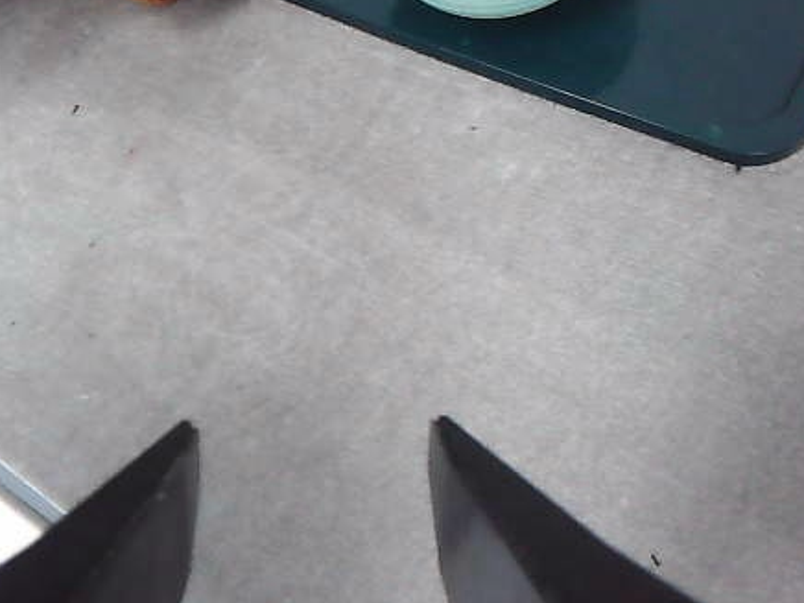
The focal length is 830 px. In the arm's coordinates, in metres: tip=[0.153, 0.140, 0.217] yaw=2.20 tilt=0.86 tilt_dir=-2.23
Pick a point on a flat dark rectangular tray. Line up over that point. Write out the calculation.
Flat dark rectangular tray: pixel (738, 13)
Where the gripper would land: (479, 565)
Offset right in the image ≈ 0.123 m
Offset up in the image ≈ 0.210 m
Image right, in the arm's axes = (cos(yaw), sin(yaw)) = (cos(2.20), sin(2.20)) = (-0.589, 0.808)
Image up, in the arm's axes = (-sin(yaw), cos(yaw)) = (-0.808, -0.589)
Move = offset right · image right + offset up · image up = 0.123 · (-0.589, 0.808) + 0.210 · (-0.808, -0.589) = (-0.242, -0.024) m
Goal = tip + move = (0.153, 0.140) + (-0.242, -0.024) = (-0.089, 0.116) m
Distance to move = √((-0.242)² + (-0.024)²) = 0.243 m
Lined up before the move (within 0.02 m)? 0.243 ≥ 0.02, so no
